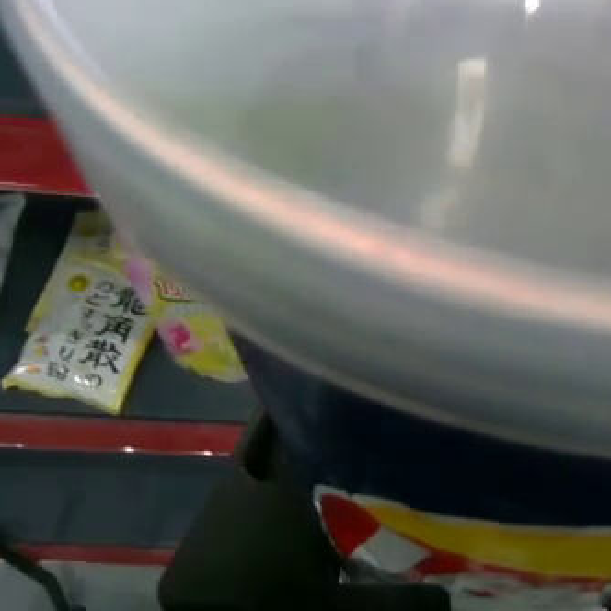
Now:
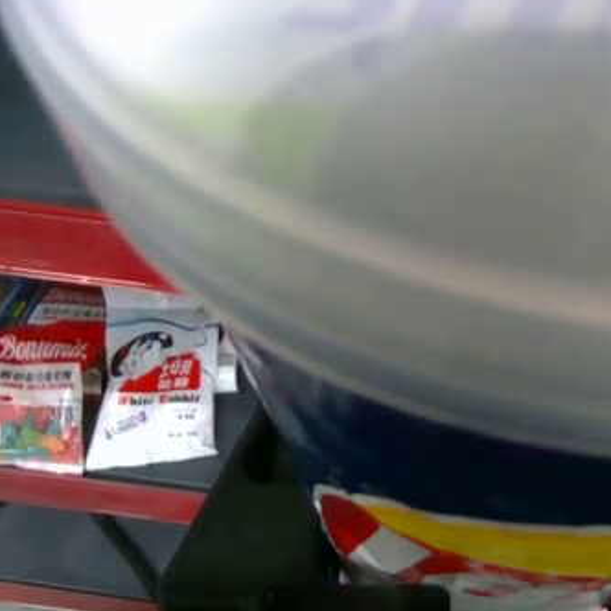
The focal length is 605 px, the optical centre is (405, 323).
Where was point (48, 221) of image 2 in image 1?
out of view
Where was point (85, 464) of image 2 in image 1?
out of view
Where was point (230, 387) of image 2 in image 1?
out of view
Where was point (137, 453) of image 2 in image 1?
out of view
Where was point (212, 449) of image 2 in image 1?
out of view
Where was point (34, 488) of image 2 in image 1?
out of view
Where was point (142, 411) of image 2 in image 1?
out of view
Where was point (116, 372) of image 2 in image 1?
out of view
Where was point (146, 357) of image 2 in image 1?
out of view
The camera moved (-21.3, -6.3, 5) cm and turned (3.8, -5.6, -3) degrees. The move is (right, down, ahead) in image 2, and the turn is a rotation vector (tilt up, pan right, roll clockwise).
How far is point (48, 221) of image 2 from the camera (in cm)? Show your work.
Match in image 1: out of view, so can't triangulate
Estimated depth: about 29.9 cm
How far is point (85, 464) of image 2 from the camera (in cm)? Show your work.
Match in image 1: out of view, so can't triangulate
Estimated depth: about 64.1 cm
